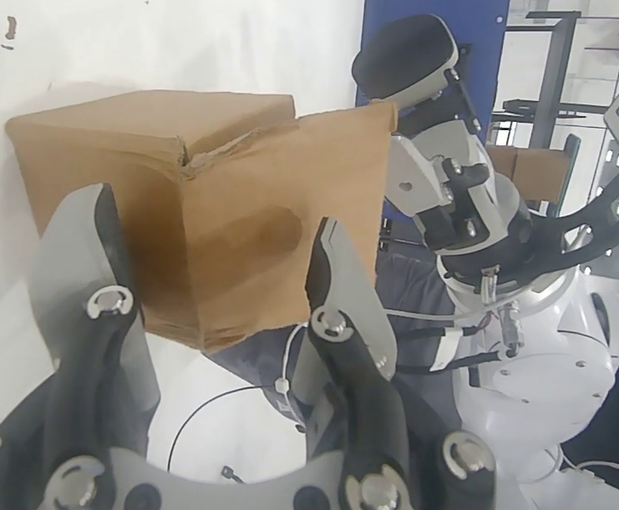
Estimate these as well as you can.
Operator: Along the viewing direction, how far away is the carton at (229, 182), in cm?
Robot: ~11.6 cm
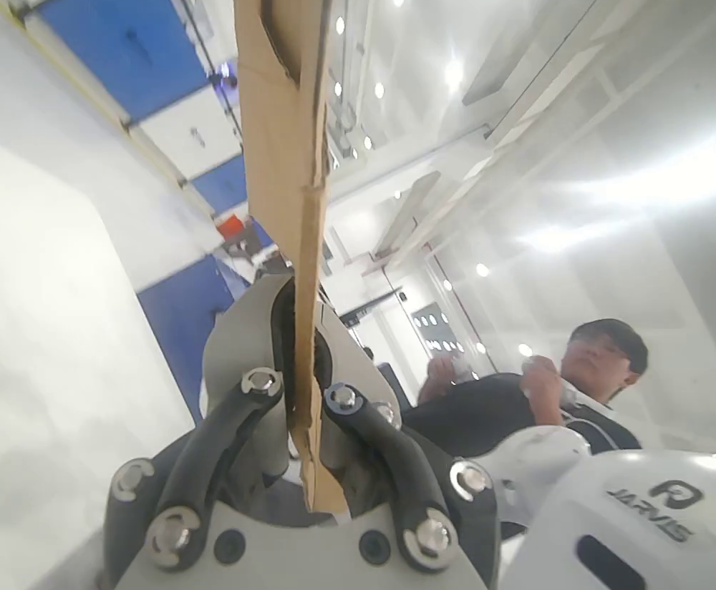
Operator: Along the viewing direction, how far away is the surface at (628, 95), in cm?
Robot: ~449.1 cm
